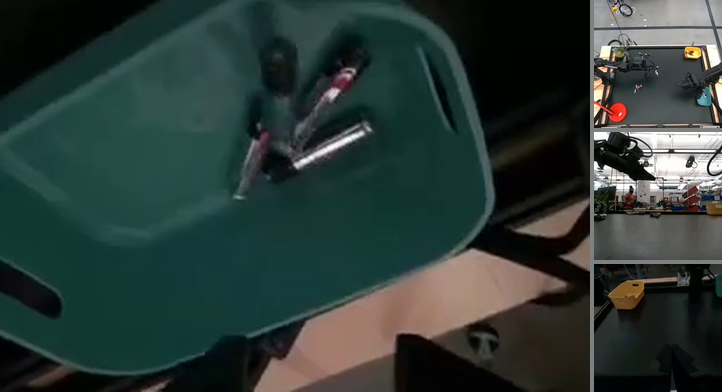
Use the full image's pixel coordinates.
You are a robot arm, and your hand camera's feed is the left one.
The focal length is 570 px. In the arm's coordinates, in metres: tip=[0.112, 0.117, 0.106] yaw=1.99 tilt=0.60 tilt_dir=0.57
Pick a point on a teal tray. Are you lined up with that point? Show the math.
Teal tray: at (139, 268)
Spot straight below the gripper: (270, 37)
Offset right in the image ≈ -0.053 m
Offset up in the image ≈ -0.086 m
Image right, in the arm's axes = (cos(yaw), sin(yaw)) = (cos(1.99), sin(1.99)) = (-0.407, 0.913)
Image up, in the arm's axes = (-sin(yaw), cos(yaw)) = (-0.913, -0.407)
Move = offset right * image right + offset up * image up = -0.053 * (-0.407, 0.913) + (-0.086) * (-0.913, -0.407) = (0.100, -0.013) m
New position = tip + move = (0.112, 0.117) + (0.100, -0.013) = (0.212, 0.104) m
Length of the move = sqrt(0.100^2 + (-0.013)^2) = 0.101 m
Lined up (within 0.02 m)? 0.101 >= 0.02, so no
